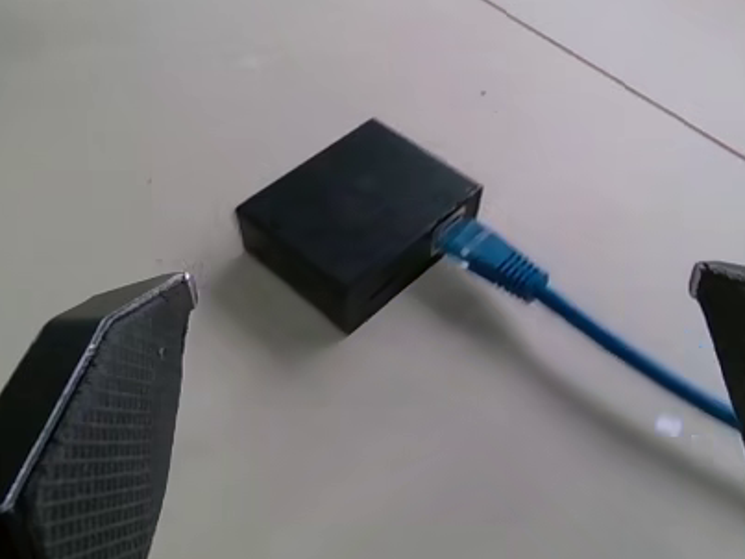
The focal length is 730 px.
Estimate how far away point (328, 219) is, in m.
0.201
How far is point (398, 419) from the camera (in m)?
0.179
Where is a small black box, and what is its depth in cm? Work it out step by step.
Position in the image: (344, 223)
Edge pixels: (288, 282), (420, 150)
Apparent size = √((420 - 288)² + (282 - 150)²) = 187 px
Actual size ≈ 5.6 cm
Distance = focal length × actual size / apparent size = 730 × 5.6 / 187 = 21.9 cm
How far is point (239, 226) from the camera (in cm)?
21.0
